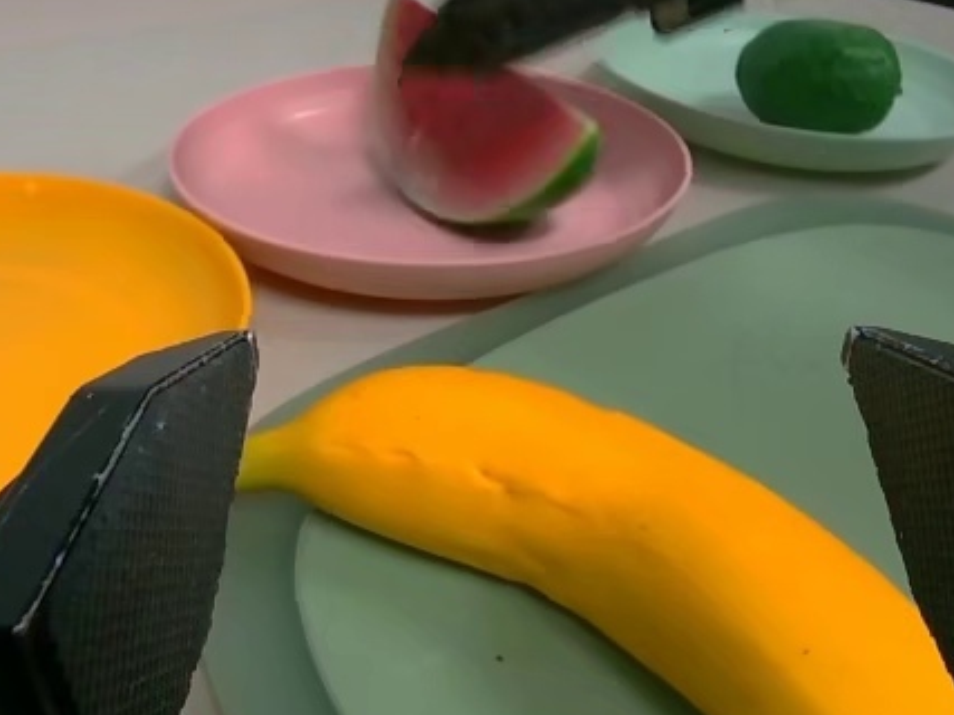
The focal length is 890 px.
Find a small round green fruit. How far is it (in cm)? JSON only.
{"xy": [821, 72], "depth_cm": 38.7}
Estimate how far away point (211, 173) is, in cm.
32.9
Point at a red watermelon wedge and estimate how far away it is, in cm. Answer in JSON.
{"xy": [474, 144], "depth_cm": 30.7}
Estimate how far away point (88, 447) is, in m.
0.07
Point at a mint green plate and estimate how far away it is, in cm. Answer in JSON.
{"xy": [921, 112], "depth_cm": 45.0}
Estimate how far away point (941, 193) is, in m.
0.38
